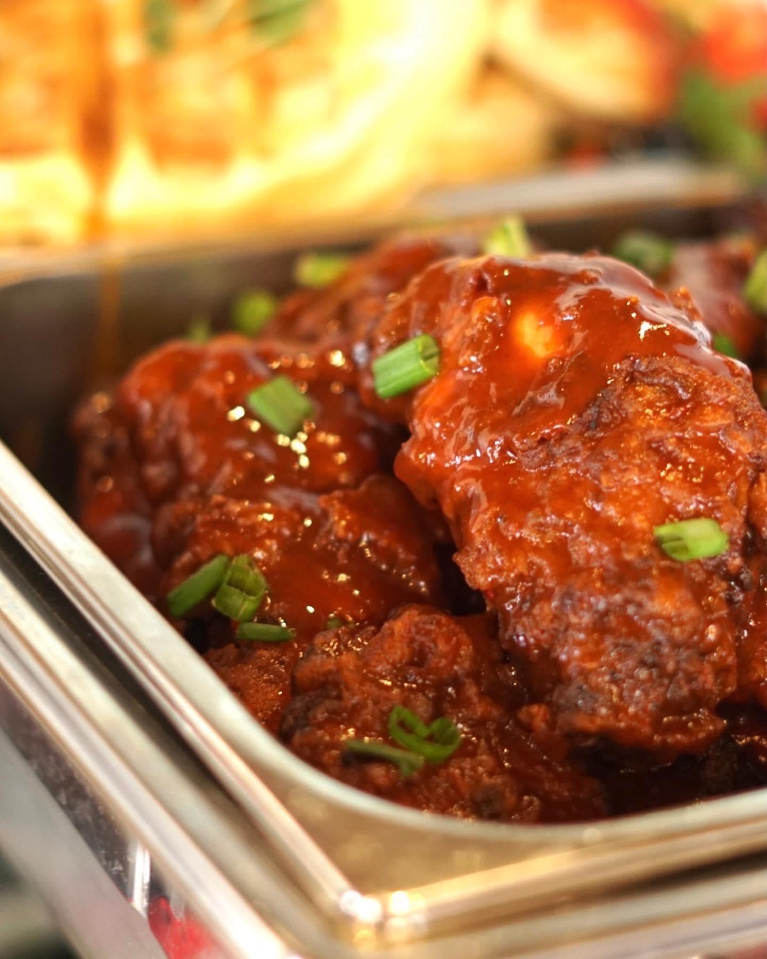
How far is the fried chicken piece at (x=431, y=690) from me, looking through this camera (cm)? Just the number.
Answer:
29.3
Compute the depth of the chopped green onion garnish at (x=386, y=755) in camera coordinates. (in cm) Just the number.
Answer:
27.7
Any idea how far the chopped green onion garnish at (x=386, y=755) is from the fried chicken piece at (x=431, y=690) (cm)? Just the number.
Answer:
2.0
